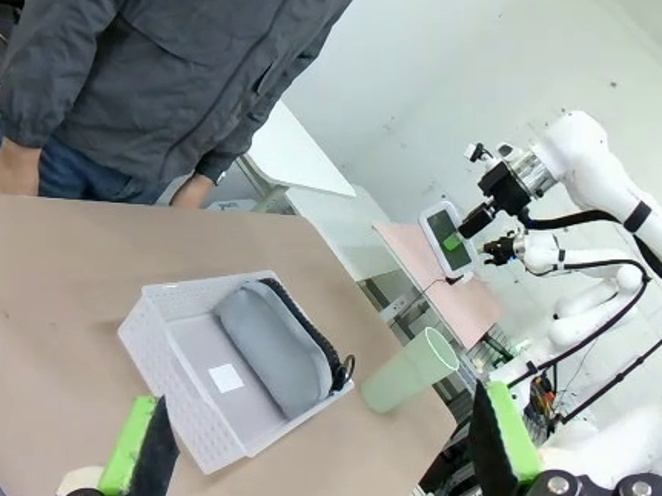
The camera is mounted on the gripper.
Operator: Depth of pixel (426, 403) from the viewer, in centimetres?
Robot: 114 centimetres from the camera.
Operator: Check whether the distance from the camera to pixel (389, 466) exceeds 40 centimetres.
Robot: yes
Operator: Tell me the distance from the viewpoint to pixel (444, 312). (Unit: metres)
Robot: 2.14 metres.
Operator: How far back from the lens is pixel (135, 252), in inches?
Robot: It's 29 inches away.
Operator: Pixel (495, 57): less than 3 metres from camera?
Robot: no
